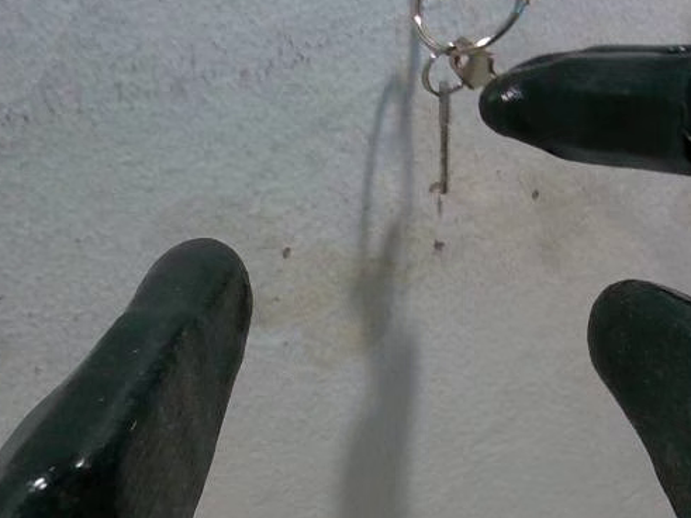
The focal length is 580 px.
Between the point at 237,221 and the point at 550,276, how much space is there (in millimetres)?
148

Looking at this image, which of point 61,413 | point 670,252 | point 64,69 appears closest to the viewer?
point 61,413

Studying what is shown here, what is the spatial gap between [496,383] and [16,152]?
0.22 meters

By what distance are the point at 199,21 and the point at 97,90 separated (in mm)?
37

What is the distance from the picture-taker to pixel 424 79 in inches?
8.33

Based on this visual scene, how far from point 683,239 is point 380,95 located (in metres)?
0.19

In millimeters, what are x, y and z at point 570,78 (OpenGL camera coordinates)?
(54, 44, -135)

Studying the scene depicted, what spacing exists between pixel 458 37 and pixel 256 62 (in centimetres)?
7.5

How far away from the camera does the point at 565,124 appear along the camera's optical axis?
13.9 centimetres

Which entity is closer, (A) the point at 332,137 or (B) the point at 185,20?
(B) the point at 185,20

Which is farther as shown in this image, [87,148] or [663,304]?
[87,148]

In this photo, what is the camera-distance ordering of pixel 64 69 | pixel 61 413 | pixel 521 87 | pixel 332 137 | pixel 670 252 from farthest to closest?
1. pixel 670 252
2. pixel 332 137
3. pixel 64 69
4. pixel 521 87
5. pixel 61 413

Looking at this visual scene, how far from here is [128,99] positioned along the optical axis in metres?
0.18

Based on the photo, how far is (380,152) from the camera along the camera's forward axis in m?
0.22

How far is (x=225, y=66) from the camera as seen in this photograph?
0.615 feet

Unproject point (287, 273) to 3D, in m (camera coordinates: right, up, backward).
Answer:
(-0.021, -0.006, -0.219)

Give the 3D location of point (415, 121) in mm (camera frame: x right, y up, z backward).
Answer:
(27, 52, -216)

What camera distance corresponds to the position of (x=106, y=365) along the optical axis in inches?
2.65

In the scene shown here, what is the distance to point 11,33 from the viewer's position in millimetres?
165

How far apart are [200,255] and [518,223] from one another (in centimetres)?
18.3

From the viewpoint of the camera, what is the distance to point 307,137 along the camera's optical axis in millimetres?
204

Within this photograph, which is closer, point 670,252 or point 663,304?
point 663,304

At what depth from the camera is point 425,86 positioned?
0.21 meters
